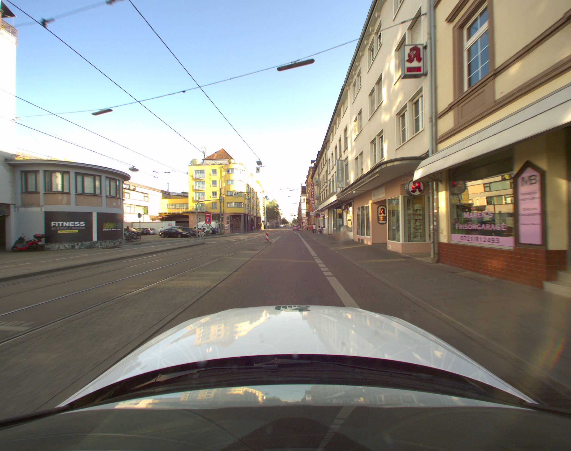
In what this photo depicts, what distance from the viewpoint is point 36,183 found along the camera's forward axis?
1634 cm

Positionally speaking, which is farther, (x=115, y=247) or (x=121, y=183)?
(x=121, y=183)

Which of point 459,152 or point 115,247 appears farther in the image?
point 115,247

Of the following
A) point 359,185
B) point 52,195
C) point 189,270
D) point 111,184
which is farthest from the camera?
point 111,184

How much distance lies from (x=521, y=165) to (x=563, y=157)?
1.84 feet

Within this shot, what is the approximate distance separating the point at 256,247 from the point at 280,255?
13.1 feet

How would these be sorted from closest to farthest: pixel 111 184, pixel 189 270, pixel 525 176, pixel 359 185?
pixel 525 176 → pixel 189 270 → pixel 359 185 → pixel 111 184

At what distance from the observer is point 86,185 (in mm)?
17288

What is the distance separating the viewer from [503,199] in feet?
17.9

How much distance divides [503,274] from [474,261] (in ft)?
2.61

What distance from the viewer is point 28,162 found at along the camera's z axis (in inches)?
612

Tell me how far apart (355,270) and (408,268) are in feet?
5.42

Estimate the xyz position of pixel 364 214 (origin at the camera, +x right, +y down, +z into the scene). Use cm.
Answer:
(529, -66, 1498)

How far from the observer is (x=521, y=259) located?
4668mm

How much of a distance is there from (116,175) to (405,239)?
23.7m

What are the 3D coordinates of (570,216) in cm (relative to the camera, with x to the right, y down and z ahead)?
(562, -16, 427)

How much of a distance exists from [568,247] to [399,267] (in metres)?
3.55

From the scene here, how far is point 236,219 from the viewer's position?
5975 cm

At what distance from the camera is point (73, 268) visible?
8862mm

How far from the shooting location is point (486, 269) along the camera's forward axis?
5.51 meters

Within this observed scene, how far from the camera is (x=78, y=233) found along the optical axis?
1669cm

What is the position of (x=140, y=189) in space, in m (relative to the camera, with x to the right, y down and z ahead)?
(-33.03, -7.48, 47.32)

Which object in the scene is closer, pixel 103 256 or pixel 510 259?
pixel 510 259
